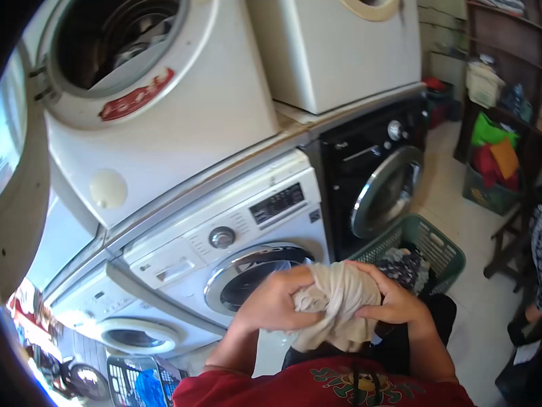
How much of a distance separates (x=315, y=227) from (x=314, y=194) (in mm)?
154

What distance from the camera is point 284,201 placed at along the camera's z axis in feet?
1.796

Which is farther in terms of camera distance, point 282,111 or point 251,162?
point 282,111

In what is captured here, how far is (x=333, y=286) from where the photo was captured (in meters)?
0.248

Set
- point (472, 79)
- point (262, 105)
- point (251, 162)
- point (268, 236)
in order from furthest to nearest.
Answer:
point (472, 79) → point (268, 236) → point (251, 162) → point (262, 105)

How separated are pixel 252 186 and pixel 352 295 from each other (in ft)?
1.186

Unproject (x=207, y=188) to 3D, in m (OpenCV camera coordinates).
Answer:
(-0.157, -0.035, 0.495)

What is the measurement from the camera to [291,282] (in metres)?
0.251

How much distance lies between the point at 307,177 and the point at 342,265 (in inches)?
12.01

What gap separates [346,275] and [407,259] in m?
0.901

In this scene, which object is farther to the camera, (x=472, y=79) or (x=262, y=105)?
(x=472, y=79)

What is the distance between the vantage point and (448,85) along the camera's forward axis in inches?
58.01

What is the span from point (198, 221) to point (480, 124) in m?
1.982

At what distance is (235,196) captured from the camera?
1.697 feet

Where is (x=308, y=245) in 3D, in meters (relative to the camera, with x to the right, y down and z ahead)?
(0.127, 0.146, 0.709)

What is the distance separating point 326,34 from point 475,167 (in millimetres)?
1306

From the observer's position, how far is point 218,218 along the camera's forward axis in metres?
0.509

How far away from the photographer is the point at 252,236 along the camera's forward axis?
0.570 meters

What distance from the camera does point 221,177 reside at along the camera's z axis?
50.0 centimetres

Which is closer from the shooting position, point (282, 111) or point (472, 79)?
point (282, 111)

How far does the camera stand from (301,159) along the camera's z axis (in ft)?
1.732

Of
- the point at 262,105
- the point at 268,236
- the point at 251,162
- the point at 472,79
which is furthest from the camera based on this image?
the point at 472,79

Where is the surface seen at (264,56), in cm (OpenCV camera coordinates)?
(-3.0, -38.1, 44.8)
